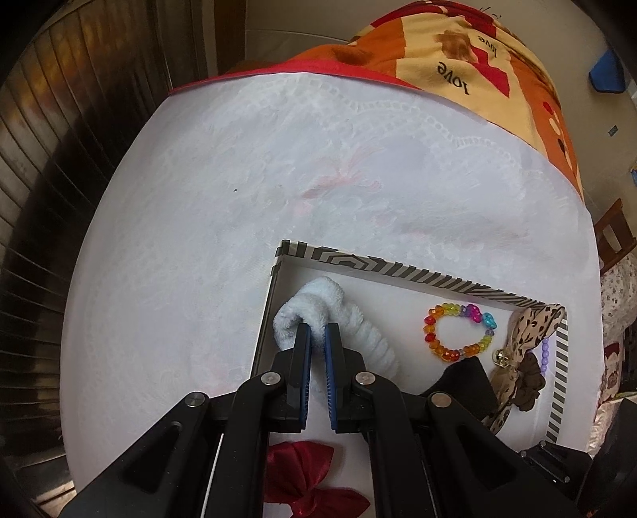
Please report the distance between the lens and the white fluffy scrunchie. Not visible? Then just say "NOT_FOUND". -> 13.1 centimeters
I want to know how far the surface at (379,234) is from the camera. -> 19.5 centimeters
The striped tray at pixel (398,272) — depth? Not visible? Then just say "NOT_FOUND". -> 15.7 centimeters
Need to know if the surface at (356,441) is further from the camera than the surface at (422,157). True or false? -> false
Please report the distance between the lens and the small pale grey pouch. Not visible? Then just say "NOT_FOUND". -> NOT_FOUND
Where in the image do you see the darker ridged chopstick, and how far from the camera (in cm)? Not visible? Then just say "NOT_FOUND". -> NOT_FOUND
